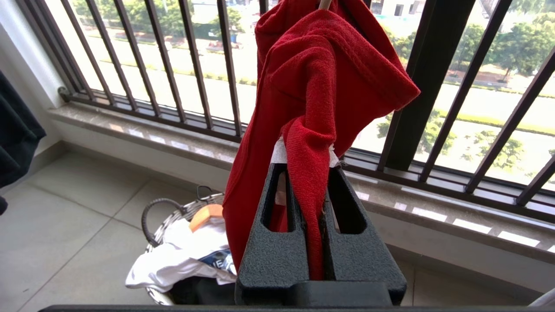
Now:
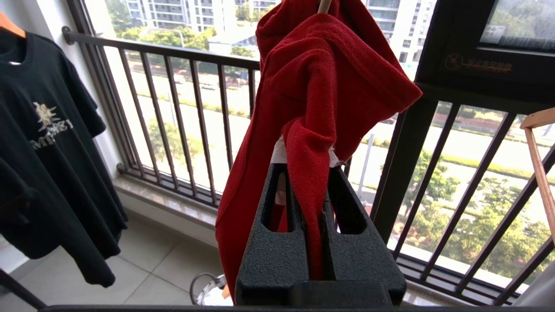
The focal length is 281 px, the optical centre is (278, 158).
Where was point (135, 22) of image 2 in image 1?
out of view
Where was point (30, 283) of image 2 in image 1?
hidden
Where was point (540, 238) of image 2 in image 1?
out of view
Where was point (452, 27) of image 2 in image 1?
out of view
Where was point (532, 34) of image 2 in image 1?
out of view
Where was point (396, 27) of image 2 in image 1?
out of view
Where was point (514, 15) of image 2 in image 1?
out of view
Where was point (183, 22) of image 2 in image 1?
out of view
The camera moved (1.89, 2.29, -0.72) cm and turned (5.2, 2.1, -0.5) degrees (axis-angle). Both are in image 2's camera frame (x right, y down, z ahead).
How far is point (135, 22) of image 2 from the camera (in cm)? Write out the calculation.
Same point in image 1: out of view, so can't triangulate
Estimated depth ≈ 121.0 cm
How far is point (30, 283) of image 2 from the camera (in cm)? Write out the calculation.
Same point in image 1: hidden, so can't triangulate
Estimated depth ≈ 148.1 cm
